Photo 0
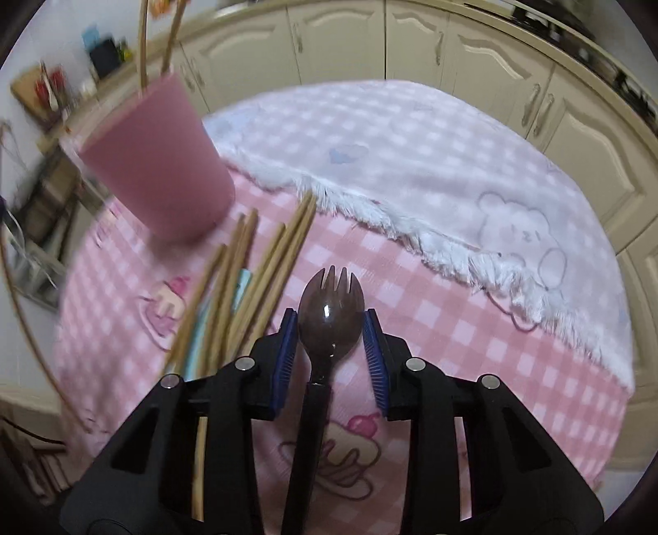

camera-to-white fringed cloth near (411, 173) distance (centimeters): 17.2
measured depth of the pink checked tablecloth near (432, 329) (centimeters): 12.4
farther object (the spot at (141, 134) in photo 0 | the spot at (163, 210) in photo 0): spot at (163, 210) in photo 0
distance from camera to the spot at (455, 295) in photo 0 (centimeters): 13.1
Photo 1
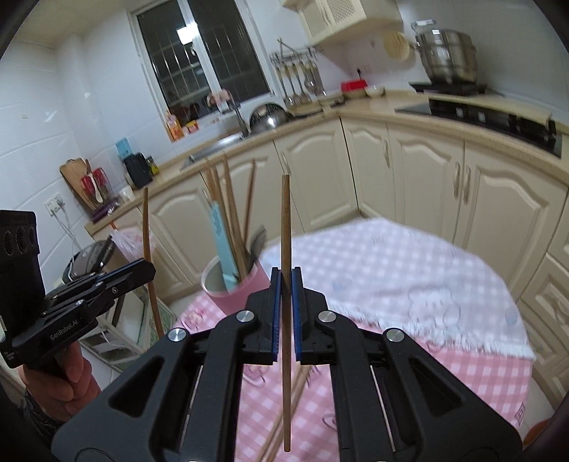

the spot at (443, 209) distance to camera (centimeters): 72.7
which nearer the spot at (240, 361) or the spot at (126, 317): spot at (240, 361)
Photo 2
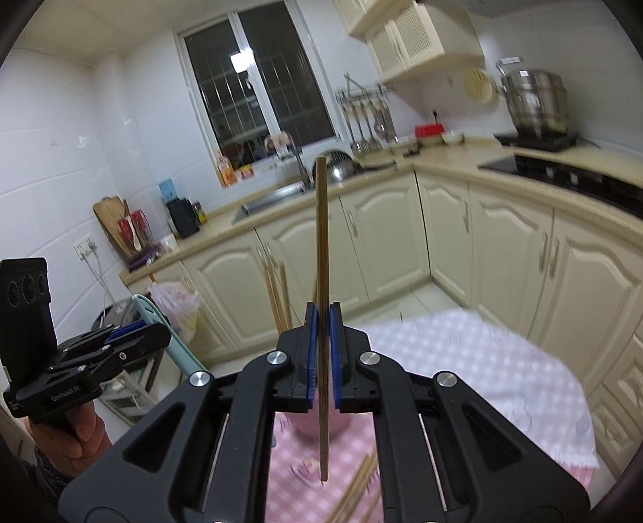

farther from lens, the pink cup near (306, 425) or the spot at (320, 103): spot at (320, 103)
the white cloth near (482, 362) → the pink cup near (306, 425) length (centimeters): 26.2
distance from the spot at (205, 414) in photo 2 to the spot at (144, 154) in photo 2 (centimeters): 186.7
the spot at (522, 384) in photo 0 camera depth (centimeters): 10.0
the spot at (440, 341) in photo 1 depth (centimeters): 18.5
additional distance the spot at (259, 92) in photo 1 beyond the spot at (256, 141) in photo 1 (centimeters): 45.8
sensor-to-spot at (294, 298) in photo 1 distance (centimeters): 9.3
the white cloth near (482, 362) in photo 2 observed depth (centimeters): 28.1
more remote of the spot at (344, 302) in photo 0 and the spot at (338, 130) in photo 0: spot at (338, 130) in photo 0
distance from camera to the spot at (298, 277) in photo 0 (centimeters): 14.7
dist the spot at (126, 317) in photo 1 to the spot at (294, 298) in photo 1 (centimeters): 106.8
